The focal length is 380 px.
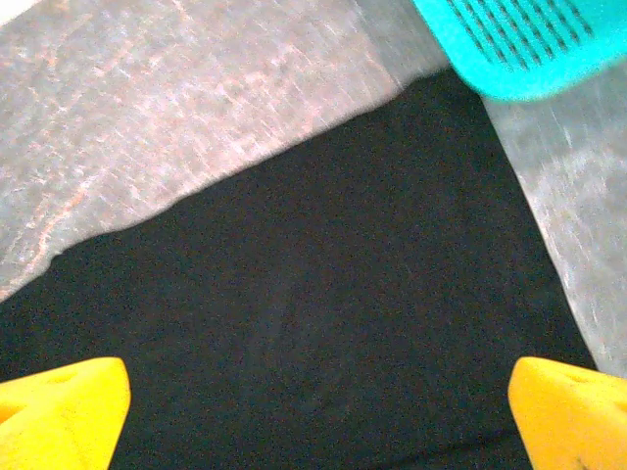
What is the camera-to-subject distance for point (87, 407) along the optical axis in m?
0.079

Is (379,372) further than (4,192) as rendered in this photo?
No

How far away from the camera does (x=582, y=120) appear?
0.259 meters

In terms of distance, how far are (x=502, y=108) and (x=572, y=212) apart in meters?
0.088

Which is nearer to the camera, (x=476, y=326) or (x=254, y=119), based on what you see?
(x=476, y=326)

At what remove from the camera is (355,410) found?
0.283m

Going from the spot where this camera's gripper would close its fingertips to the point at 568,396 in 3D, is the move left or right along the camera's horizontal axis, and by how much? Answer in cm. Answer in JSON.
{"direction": "right", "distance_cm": 4.8}

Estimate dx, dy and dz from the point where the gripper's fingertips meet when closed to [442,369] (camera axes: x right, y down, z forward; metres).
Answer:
(0.087, 0.062, 0.175)

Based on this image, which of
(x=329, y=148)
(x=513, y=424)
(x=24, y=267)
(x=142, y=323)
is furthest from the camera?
(x=24, y=267)

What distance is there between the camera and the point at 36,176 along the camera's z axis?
0.407m

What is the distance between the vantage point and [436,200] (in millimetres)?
281

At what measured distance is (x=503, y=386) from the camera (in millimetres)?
256

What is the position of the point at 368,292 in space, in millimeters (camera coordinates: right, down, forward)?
(39, 46, 289)

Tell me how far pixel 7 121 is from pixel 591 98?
0.565 m

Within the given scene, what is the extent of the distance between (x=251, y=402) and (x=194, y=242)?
0.143 metres

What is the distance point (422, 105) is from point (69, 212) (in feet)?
1.169

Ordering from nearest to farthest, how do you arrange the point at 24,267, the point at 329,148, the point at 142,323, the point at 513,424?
the point at 513,424, the point at 329,148, the point at 142,323, the point at 24,267

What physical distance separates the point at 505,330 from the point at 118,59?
433mm

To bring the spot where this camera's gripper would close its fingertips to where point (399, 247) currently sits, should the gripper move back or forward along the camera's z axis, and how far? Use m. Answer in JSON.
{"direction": "forward", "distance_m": 0.193}

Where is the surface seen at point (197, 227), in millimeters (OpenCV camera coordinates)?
(-106, -4, 339)

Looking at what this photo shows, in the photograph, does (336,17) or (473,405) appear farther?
(336,17)

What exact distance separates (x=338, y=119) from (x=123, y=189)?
21.9cm

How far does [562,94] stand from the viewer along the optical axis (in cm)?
26.3

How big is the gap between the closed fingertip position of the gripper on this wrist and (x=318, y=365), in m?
0.212

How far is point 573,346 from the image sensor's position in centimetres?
24.7

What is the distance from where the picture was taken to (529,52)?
264 millimetres

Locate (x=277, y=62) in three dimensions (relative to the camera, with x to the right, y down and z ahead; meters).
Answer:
(-0.035, -0.148, 0.333)
